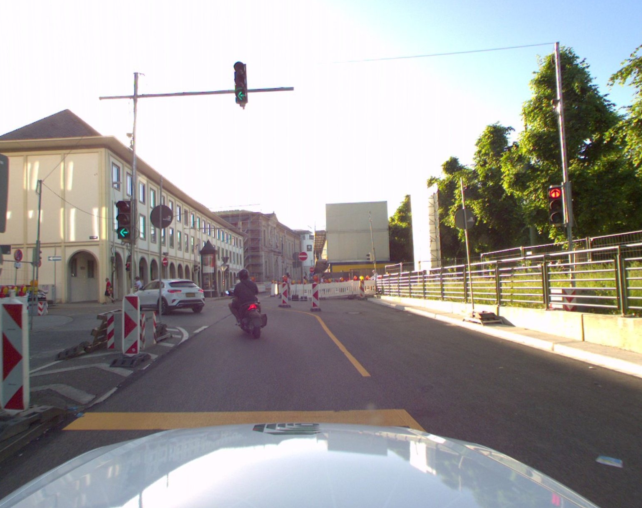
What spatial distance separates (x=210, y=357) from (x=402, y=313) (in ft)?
31.6

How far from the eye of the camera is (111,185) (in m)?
28.6

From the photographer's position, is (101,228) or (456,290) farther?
(101,228)

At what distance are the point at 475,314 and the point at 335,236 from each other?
1149 inches

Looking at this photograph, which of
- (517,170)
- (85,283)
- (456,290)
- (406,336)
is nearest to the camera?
(406,336)

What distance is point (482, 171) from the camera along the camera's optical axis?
25.8 m

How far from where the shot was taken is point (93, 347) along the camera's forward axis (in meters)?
7.79

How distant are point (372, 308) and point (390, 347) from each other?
1017cm

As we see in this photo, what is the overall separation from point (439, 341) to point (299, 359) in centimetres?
348

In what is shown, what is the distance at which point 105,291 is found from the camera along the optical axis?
1067 inches

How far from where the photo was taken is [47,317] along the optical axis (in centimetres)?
1580

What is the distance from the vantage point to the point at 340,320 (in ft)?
44.2

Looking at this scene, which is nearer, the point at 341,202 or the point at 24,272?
the point at 24,272

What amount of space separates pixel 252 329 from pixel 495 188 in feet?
66.9

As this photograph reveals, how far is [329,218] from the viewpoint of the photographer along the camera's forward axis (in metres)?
40.4

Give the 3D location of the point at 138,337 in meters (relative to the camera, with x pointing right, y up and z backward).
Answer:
(-3.30, -1.48, -6.94)

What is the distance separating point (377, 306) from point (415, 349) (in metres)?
11.3

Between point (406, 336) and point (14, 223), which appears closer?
point (406, 336)

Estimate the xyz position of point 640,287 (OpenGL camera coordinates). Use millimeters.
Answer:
(6310, -670, -8809)

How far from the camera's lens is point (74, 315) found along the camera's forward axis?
16135 millimetres

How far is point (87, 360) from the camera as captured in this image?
6.93 m

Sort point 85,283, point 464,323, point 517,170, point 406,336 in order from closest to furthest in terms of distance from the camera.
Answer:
point 406,336
point 464,323
point 517,170
point 85,283

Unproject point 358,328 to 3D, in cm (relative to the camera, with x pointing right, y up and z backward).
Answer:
(98, -205, -1140)
